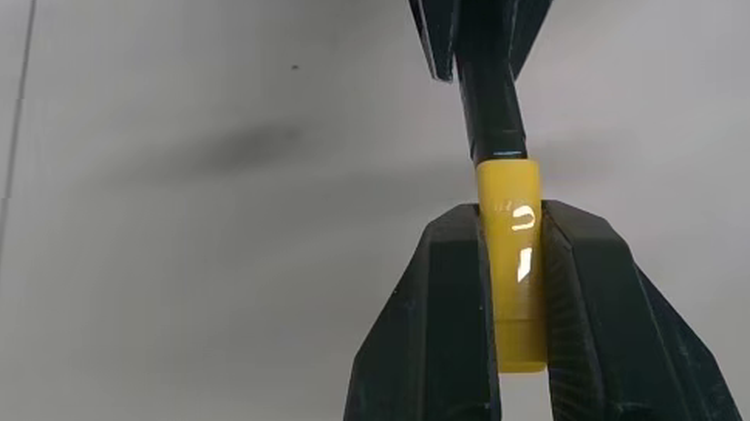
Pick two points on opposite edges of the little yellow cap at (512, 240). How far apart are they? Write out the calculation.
True size ≈ 3.1 cm
Edge pixels: (507, 160), (522, 372)
Apparent size = √((522 - 507)² + (372 - 160)²) = 213 px
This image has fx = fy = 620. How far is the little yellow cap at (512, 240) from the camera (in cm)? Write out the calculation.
Distance = focal length · true size / apparent size = 620 · 3.1 / 213 = 9.0 cm
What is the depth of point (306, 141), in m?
0.201
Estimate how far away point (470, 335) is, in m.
0.065
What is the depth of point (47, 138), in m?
0.216
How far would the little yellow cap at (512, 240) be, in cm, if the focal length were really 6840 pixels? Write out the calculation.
Distance = focal length · true size / apparent size = 6840 · 3.1 / 213 = 99.5 cm
